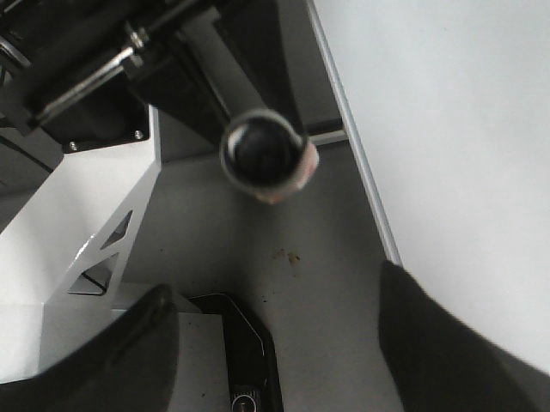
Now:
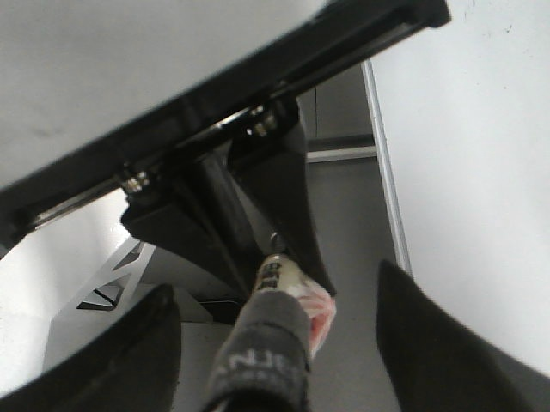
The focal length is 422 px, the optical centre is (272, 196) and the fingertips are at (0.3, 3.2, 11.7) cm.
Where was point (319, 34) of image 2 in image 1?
out of view
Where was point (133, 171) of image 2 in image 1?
[134, 25]
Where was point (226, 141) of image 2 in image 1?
[210, 6]
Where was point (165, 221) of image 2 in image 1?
[166, 78]
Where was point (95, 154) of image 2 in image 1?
[97, 12]
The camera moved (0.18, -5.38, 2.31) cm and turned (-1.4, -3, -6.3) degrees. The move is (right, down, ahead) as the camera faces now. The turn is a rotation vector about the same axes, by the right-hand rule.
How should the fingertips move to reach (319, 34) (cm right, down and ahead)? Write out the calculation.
Same point in image 1: out of view, so can't triangulate
Depth by eye ~ 10.1 cm
Right of the camera = (x - centre x) * depth / focal length = (319 - 272) * 10.1 / 422 = 1.1 cm
Down from the camera = (y - centre y) * depth / focal length = (34 - 196) * 10.1 / 422 = -3.9 cm
From the fingertips = (right, down, depth) - fingertips = (1.1, -3.9, 10.1) - (0.3, 3.2, 11.7) = (0.8, -7.1, -1.6) cm
If I closed now, would that point be between the fingertips? no
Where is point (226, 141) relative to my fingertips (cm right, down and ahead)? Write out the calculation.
Same point in image 1: (210, 6)
Lens distortion: small
Without the rotation = (210, 6) rotated by (1.4, 3, 6.3) degrees = (254, -10)
Parallax in y = -10 - 141 = -151 px
Pixels from centre = -10 - 196 = -206 px
Depth = (focal length * move down - pixels from centre * move ahead) / parallax = (422 * (-5.38) - (-206) * 2.31) / (-151) = (-2270.36 - (-475.86)) / (-151) = -1794.5 / (-151) = 11.9 cm
Right of the camera = (x - centre x) * depth / focal length = (226 - 272) * 11.9 / 422 = -1.3 cm
Down from the camera = (y - centre y) * depth / focal length = (141 - 196) * 11.9 / 422 = -1.6 cm
From the fingertips = (right, down, depth) - fingertips = (-1.3, -1.6, 11.9) - (0.3, 3.2, 11.7) = (-1.6, -4.8, 0.2) cm
If I closed now, would that point be between the fingertips? no
